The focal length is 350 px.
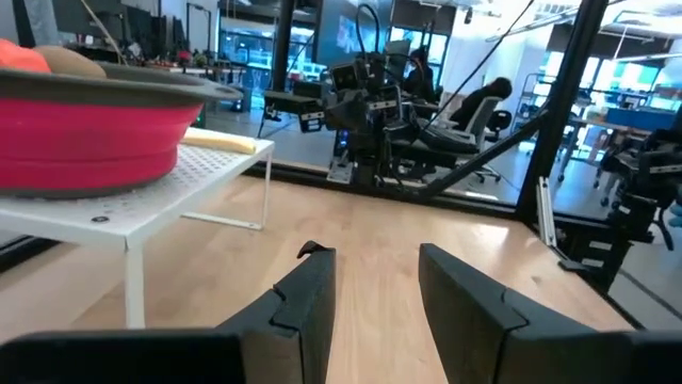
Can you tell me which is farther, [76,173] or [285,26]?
[285,26]

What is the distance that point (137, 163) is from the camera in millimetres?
238

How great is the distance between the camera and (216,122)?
5079mm

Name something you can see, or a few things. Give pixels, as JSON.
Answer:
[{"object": "fruit", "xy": [48, 59]}]

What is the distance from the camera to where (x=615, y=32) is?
4082 mm

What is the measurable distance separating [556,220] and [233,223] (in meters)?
0.673

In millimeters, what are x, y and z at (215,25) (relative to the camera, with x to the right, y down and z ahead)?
(-1813, -2414, 4852)

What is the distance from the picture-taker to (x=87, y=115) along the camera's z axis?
192mm

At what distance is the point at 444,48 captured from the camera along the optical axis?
4.057m

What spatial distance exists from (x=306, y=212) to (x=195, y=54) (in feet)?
17.097

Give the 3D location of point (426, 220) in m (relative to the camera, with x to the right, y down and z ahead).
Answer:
(0.164, 0.049, 0.681)

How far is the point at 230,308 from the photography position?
0.356m

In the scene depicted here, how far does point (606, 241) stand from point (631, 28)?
188.95 inches

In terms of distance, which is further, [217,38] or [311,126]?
[217,38]

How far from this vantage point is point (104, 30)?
3874mm

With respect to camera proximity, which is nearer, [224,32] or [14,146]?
[14,146]

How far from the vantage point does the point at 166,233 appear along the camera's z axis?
0.480 m

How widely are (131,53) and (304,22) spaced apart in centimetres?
410.8
